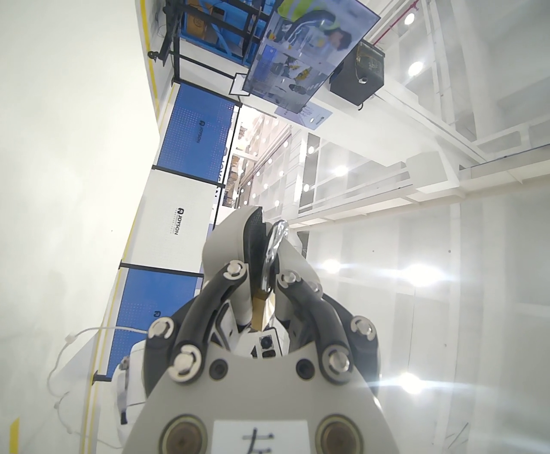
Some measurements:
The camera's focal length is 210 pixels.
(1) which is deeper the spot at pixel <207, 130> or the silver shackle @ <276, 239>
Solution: The spot at pixel <207, 130>.
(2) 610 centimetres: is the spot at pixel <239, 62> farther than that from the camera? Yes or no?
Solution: No.
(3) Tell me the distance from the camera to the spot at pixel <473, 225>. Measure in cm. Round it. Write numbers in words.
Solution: Four hundred seventeen centimetres.
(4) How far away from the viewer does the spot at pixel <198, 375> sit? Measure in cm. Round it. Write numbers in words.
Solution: Six centimetres.
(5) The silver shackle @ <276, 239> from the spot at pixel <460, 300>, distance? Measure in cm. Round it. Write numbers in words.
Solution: Six hundred five centimetres.
